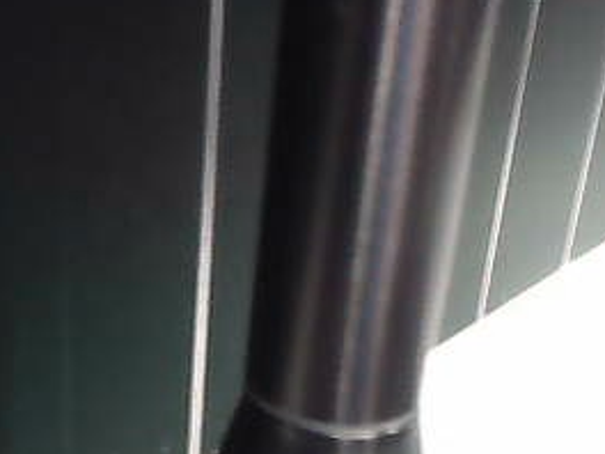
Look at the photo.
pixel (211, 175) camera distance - 0.198 m
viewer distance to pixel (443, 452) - 0.313 m
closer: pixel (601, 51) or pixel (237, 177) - pixel (237, 177)
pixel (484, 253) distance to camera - 0.307 m
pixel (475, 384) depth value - 0.325 m
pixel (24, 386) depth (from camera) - 0.177 m
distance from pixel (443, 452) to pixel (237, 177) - 0.144 m
